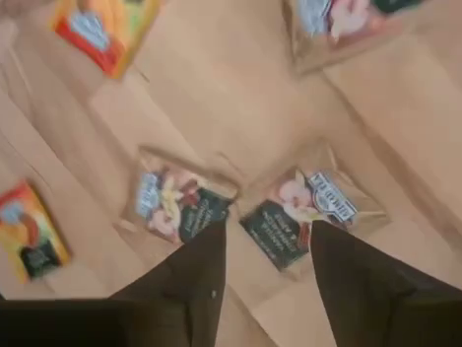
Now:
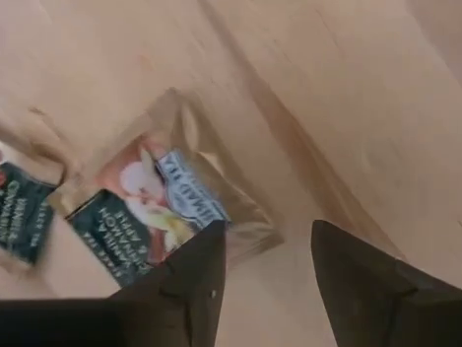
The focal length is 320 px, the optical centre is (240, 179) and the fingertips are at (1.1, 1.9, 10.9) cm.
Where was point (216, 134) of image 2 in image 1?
[342, 160]
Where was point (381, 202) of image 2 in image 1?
[450, 194]
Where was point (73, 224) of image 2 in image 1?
[243, 224]
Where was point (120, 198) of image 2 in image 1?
[279, 204]
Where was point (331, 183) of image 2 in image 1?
[418, 185]
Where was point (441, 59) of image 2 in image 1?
out of view
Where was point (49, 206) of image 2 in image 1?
[227, 213]
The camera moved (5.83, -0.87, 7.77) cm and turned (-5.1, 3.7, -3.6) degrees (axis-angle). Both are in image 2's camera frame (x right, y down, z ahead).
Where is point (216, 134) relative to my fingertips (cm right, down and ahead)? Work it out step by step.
Match in image 1: (342, 160)
Lens distortion: small
Corrected for the turn = (342, 160) rotated by (5.1, -3.7, 3.6) degrees = (322, 138)
Disparity in x = 322 − 216 = 106 px
Pixels from centre = 322 − 240 = 82 px
Depth = (focal length × move right − pixels from centre × move ahead) ÷ disparity = (320 × 5.83 − 82 × 7.77) ÷ 106 = (1865.6 − 637.14) ÷ 106 = 1228.46 ÷ 106 = 11.6 cm
Right of the camera = (x − centre x) × depth ÷ focal length = (216 − 240) × 11.6 ÷ 320 = -0.9 cm
Down from the camera = (y − centre y) × depth ÷ focal length = (134 − 179) × 11.6 ÷ 320 = -1.6 cm
From the fingertips = (right, down, depth) − fingertips = (-0.9, -1.6, 11.6) − (1.1, 1.9, 10.9) = (-2.0, -3.5, 0.7) cm
Would the fingertips close on that exact spot? no
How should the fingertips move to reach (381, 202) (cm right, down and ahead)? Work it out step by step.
Match in image 1: (450, 194)
Lens distortion: small
Corrected for the turn = (450, 194) rotated by (5.1, -3.7, 3.6) degrees = (421, 177)
Disparity in x = 421 − 381 = 40 px
Pixels from centre = 421 − 240 = 181 px
Depth = (focal length × move right − pixels from centre × move ahead) ÷ disparity = (320 × 5.83 − 181 × 7.77) ÷ 40 = (1865.6 − 1406.37) ÷ 40 = 459.23 ÷ 40 = 11.5 cm
Right of the camera = (x − centre x) × depth ÷ focal length = (381 − 240) × 11.5 ÷ 320 = 5.1 cm
Down from the camera = (y − centre y) × depth ÷ focal length = (202 − 179) × 11.5 ÷ 320 = 0.8 cm
From the fingertips = (right, down, depth) − fingertips = (5.1, 0.8, 11.5) − (1.1, 1.9, 10.9) = (4.0, -1.1, 0.6) cm
Would the fingertips close on that exact spot? maybe
